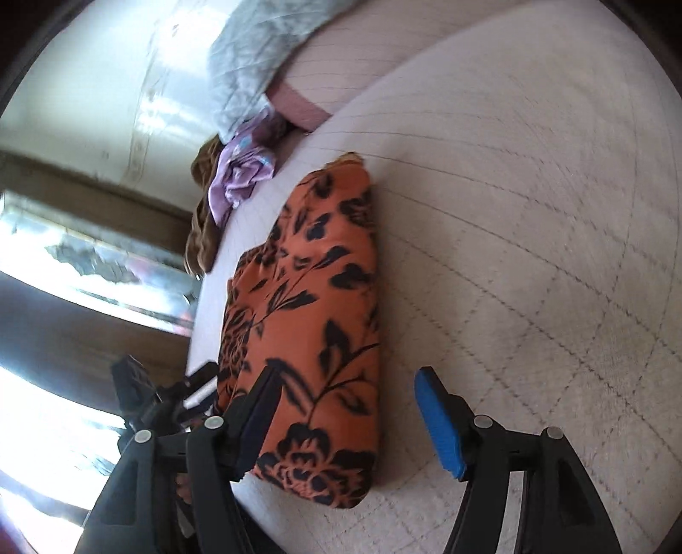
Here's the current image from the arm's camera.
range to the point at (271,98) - 0.433 m
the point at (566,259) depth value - 0.104 m
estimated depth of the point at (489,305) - 0.136 m
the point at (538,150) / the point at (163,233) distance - 1.338 m
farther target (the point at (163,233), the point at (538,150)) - The point at (163,233)
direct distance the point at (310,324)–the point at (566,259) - 0.161 m
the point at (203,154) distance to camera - 0.790 m
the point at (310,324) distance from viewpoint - 0.168 m
